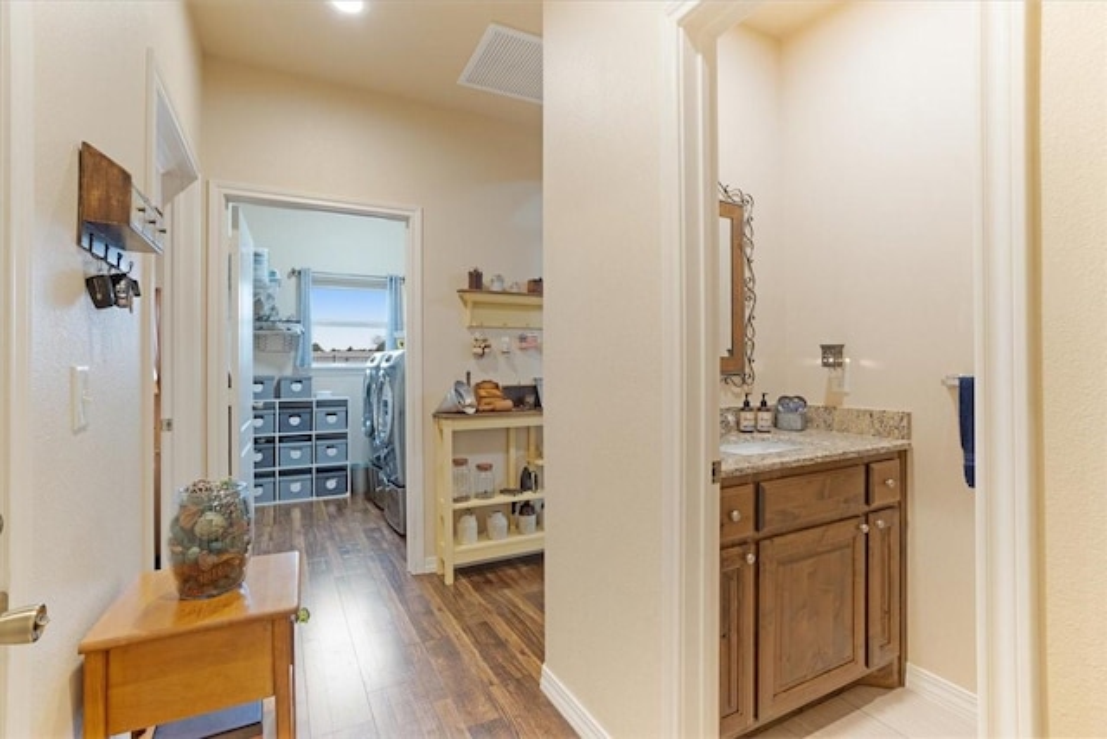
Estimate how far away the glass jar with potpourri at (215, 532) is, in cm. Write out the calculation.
Edges: (210, 480), (210, 598)
Actual span ~ 28.5 cm
Span in the image = 598 - 480 = 118 px
Focal length ~ 510 px
Distance from the camera = focal length * actual span / span in the image = 510 * 28.5 / 118 = 123.2 cm
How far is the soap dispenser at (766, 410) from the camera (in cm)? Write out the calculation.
Edges: (765, 393), (764, 432)
Actual span ~ 17.3 cm
Span in the image = sqrt((765 - 764)**2 + (432 - 393)**2) = 39 px
Distance from the camera = focal length * actual span / span in the image = 510 * 17.3 / 39 = 226.2 cm
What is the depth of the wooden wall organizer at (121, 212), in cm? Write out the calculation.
Edges: (81, 142), (161, 254)
Actual span ~ 28.2 cm
Span in the image = sqrt((161 - 81)**2 + (254 - 142)**2) = 138 px
Distance from the camera = focal length * actual span / span in the image = 510 * 28.2 / 138 = 104.2 cm
